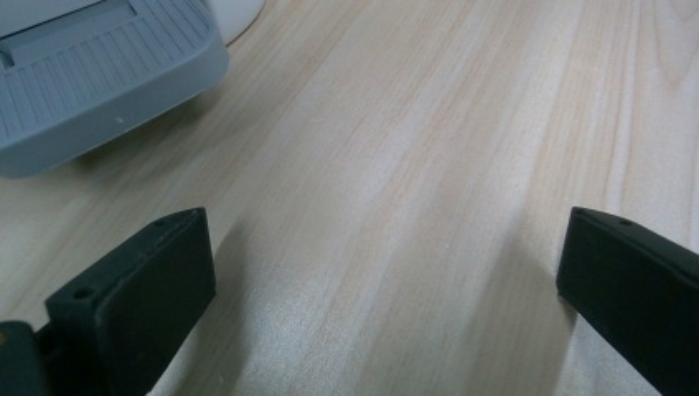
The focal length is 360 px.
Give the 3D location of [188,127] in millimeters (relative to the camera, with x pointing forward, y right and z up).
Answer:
(121, -55, 24)

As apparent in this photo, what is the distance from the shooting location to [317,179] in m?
0.113

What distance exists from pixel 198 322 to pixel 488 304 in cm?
7.7

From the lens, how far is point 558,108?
12.6 centimetres

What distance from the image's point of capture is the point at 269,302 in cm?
9.6

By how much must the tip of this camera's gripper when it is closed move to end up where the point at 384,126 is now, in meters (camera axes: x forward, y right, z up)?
(0.008, 0.002, 0.032)

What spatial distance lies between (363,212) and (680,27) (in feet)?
0.508

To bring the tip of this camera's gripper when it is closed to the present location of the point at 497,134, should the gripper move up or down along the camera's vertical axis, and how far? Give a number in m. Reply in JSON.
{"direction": "up", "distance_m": 0.029}

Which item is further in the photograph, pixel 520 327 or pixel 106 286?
pixel 520 327

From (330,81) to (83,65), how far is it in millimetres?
74

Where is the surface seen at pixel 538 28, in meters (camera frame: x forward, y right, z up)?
(0.145, 0.077, 0.069)

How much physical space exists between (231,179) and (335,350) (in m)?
0.060

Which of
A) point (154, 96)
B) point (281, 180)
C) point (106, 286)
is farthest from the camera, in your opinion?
point (281, 180)

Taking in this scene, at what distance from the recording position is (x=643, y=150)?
118mm

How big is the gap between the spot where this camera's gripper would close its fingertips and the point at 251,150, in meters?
0.048

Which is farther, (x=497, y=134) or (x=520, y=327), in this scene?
(x=497, y=134)

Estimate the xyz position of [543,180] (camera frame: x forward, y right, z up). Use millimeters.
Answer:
(113, 61, 6)

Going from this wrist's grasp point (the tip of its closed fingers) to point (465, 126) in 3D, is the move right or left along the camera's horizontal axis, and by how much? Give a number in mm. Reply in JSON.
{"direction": "right", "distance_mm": 30}

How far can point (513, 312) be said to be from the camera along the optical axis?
9.5 centimetres

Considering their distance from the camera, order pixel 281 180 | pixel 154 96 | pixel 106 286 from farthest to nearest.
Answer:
1. pixel 281 180
2. pixel 154 96
3. pixel 106 286

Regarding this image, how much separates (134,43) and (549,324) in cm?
13.2

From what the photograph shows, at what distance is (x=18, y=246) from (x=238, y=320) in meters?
0.070

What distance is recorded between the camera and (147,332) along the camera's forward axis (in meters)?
0.061

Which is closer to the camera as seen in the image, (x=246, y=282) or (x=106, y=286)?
(x=106, y=286)

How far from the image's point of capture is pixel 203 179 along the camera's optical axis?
113mm

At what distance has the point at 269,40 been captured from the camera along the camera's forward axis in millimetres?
140

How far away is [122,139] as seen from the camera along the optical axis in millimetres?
120
